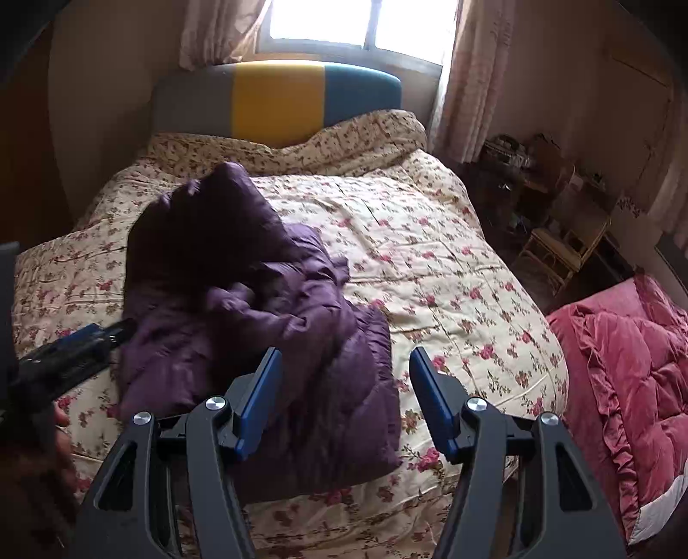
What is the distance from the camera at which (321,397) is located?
0.204 metres

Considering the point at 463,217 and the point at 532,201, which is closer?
the point at 463,217

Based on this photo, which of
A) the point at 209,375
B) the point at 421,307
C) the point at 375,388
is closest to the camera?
the point at 209,375

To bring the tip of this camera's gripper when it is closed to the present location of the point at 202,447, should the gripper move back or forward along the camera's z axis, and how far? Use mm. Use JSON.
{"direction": "back", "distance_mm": 75}

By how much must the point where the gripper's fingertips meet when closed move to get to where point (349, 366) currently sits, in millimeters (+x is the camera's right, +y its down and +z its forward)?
(4, 32, 97)

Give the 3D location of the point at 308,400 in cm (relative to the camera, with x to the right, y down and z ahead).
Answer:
(-2.9, 9.2, 20.1)

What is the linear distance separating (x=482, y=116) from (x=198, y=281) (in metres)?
1.555

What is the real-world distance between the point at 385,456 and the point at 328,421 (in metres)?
0.058

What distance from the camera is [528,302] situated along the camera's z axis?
42.6 cm

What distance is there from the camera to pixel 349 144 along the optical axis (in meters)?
1.020

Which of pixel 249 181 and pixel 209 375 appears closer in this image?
pixel 209 375

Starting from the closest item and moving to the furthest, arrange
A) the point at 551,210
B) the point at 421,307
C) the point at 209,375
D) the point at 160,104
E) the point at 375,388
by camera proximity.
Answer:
the point at 209,375 → the point at 375,388 → the point at 421,307 → the point at 160,104 → the point at 551,210

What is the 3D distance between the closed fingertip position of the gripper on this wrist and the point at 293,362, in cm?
4.2

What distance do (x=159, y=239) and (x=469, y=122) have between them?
4.865 ft

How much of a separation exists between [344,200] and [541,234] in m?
1.251

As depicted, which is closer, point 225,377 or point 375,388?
point 225,377

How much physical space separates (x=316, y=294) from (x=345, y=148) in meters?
1.018

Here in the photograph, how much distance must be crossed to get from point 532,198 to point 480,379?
5.282ft

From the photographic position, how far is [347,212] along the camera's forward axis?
0.522m

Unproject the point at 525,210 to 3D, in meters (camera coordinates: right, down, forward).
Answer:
(1.221, -0.522, 1.417)

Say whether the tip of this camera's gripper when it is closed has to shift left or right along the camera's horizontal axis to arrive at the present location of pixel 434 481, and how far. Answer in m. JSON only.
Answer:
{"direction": "right", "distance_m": 0.095}

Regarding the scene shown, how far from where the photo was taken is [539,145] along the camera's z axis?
136.2 centimetres

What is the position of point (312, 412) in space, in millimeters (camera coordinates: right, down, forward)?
(-25, 100, 197)

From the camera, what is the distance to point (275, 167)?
946mm

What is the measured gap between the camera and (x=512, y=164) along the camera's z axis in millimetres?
1294

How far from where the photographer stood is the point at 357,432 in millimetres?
195

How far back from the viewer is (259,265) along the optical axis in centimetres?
19.0
